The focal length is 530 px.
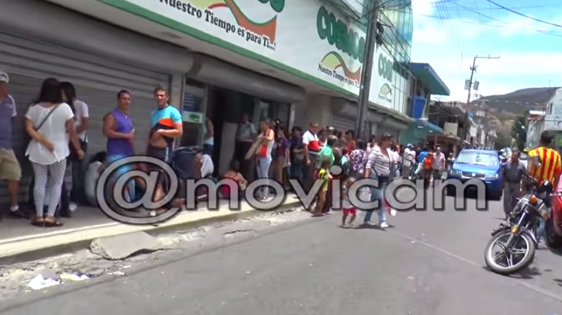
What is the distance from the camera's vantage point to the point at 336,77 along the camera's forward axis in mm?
15008

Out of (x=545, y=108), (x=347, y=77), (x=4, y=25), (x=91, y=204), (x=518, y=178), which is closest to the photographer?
(x=4, y=25)

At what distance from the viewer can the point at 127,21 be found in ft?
25.0

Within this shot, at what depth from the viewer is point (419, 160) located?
2148 centimetres

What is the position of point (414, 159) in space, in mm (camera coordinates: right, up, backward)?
(5235, -90, -20938)

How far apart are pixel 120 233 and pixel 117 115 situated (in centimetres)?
167

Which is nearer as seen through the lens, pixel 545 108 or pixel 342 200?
pixel 342 200

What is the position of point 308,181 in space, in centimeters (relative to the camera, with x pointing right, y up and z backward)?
(65, -55, -1236)

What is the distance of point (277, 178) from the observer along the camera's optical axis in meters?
11.7

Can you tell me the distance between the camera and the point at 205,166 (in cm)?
934

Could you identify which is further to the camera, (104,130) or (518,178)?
(518,178)

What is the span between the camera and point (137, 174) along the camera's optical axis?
734 centimetres

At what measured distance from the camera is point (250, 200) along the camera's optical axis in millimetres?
10320

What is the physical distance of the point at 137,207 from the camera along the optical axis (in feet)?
24.6

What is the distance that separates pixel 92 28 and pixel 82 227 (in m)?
2.84

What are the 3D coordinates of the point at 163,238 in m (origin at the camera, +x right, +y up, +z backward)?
(-1.52, -1.04, -6.86)

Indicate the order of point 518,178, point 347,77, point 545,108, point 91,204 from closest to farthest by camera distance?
1. point 91,204
2. point 518,178
3. point 347,77
4. point 545,108

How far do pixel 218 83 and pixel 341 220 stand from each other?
375cm

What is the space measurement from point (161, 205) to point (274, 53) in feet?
15.6

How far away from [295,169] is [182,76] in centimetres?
370

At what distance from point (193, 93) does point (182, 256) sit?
520 centimetres

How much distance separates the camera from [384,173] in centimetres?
920
